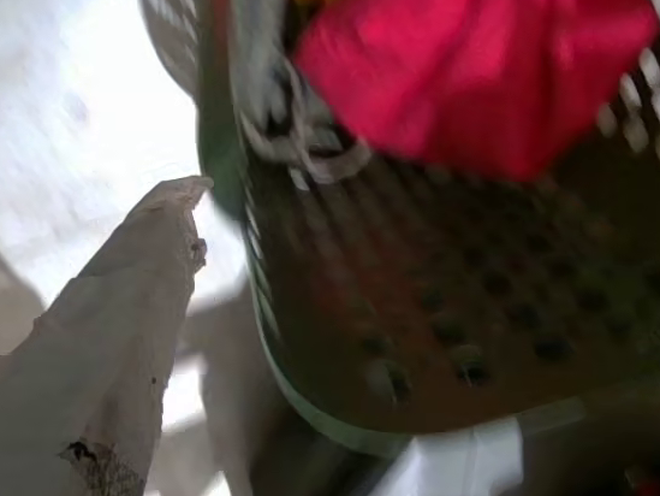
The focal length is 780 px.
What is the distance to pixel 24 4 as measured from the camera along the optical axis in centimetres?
50.4

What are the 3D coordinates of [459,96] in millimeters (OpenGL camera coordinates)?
(74, 85, -442)

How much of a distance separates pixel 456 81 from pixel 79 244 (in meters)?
0.305

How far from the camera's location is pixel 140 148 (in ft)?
1.852

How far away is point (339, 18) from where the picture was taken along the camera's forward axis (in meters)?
0.414

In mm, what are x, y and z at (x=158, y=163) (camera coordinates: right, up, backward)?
(-123, 61, -573)

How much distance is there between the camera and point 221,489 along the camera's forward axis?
28.94 inches

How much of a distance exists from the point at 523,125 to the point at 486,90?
0.108ft

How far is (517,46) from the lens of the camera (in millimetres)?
420

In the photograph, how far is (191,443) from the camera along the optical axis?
0.703 metres

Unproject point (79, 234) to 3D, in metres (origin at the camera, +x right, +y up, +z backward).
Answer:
(-0.182, 0.010, -0.579)

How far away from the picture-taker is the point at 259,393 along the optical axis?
696 mm

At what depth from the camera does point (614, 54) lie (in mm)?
418

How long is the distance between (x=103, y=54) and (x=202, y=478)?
39.3 centimetres

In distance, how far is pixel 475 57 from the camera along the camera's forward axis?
0.425m

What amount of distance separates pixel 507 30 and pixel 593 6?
0.047 meters
